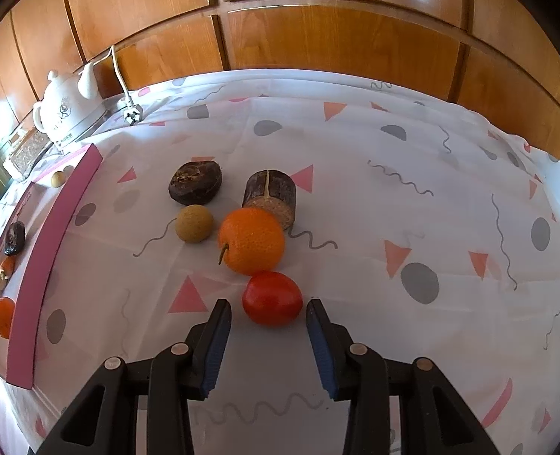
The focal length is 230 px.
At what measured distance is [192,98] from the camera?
313 millimetres

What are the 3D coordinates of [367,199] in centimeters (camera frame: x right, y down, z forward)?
(6.8, -2.2, 17.1)

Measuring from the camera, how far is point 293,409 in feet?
0.295

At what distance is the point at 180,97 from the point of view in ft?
1.080

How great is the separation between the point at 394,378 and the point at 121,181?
278 mm

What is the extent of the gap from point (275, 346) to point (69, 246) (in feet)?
0.695

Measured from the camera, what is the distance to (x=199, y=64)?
1.065 feet

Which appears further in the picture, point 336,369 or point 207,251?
point 207,251

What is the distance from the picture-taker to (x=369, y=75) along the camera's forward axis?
0.943 ft

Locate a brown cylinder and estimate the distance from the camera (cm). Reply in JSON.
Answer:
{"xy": [271, 197], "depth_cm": 13.5}

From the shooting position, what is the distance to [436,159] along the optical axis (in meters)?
0.195

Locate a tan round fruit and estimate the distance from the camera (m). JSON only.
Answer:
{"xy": [194, 223], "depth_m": 0.145}

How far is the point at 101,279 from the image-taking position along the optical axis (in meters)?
0.135

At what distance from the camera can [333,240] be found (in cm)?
15.0

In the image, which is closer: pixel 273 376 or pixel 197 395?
pixel 197 395

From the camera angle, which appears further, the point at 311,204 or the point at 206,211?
the point at 311,204

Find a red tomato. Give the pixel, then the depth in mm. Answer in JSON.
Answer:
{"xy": [272, 298], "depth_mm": 109}

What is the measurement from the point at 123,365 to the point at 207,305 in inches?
2.74

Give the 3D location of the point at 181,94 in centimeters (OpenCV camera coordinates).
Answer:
(-17.2, -24.3, 33.8)

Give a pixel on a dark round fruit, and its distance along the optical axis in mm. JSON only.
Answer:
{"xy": [195, 182], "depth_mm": 163}

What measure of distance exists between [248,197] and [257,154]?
0.085 m
